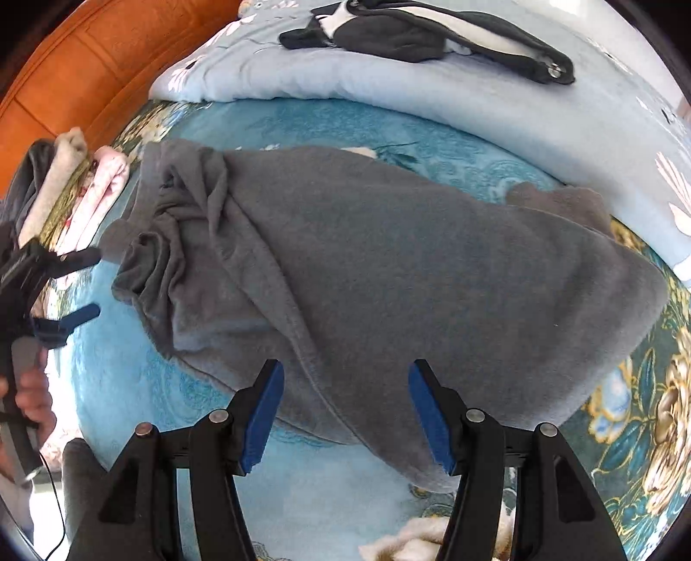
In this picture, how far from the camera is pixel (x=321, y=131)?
25 centimetres
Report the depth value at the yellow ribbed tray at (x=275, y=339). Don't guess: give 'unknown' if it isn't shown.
unknown
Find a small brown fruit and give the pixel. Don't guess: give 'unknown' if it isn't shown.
unknown
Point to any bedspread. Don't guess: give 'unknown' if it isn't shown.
(x=129, y=388)
